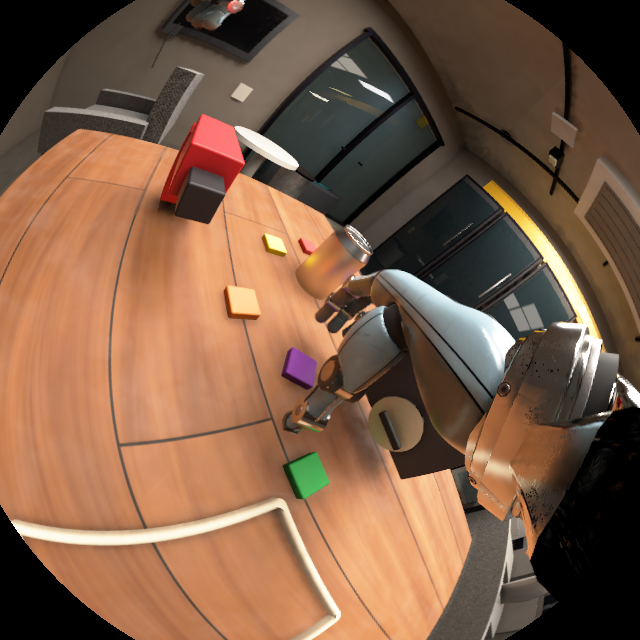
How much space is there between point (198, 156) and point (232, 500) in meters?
0.242

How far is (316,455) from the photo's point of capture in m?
0.175

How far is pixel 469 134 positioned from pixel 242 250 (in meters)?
4.760

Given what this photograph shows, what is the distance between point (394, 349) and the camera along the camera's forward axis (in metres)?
0.103

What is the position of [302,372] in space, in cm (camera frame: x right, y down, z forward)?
(-1.8, 5.4, 22.2)

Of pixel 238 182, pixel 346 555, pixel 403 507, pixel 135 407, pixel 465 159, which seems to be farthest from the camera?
pixel 465 159

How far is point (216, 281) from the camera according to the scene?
21.9cm

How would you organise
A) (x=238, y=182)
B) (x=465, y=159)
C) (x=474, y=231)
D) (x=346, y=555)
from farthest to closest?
(x=465, y=159)
(x=474, y=231)
(x=238, y=182)
(x=346, y=555)

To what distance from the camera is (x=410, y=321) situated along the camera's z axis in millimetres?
89

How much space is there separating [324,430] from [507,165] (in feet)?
14.734

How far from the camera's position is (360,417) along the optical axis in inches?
10.16

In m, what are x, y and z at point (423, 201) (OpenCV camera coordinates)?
(2.027, -2.321, 3.609)

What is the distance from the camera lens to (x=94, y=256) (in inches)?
4.79

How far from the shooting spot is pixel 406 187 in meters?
3.633

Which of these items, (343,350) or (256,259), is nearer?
(343,350)

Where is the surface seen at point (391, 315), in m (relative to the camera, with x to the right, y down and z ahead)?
(0.034, -0.002, 0.104)

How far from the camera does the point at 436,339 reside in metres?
0.067

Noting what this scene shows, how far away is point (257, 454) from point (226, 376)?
7.0cm

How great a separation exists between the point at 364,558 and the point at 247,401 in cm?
21.5

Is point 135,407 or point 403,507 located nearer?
point 135,407

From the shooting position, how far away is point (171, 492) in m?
0.091

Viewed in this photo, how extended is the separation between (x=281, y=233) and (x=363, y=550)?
1.562ft

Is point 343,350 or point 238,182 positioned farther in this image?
point 238,182
